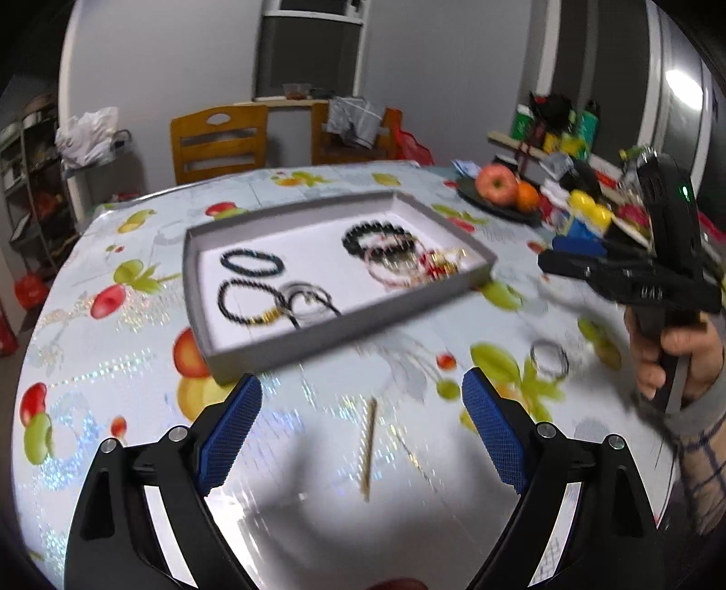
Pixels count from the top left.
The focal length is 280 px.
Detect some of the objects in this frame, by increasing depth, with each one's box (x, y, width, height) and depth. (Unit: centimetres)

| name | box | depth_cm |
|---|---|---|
| gray shallow box | [183, 191, 313, 192] | 16.1 |
| thin gold stick | [360, 397, 18, 105] | 17.8 |
| red apple | [172, 328, 38, 51] | 18.1 |
| red apple | [436, 352, 20, 19] | 21.2 |
| black beaded bracelet | [217, 279, 70, 47] | 21.7 |
| black beaded bracelet | [342, 221, 74, 40] | 31.4 |
| red apple | [205, 202, 31, 15] | 37.6 |
| red apple | [476, 164, 43, 43] | 44.8 |
| orange fruit | [516, 181, 24, 32] | 46.8 |
| black plate | [456, 177, 85, 50] | 52.2 |
| wooden chair | [170, 105, 98, 79] | 92.6 |
| wooden chair | [311, 102, 91, 63] | 110.6 |

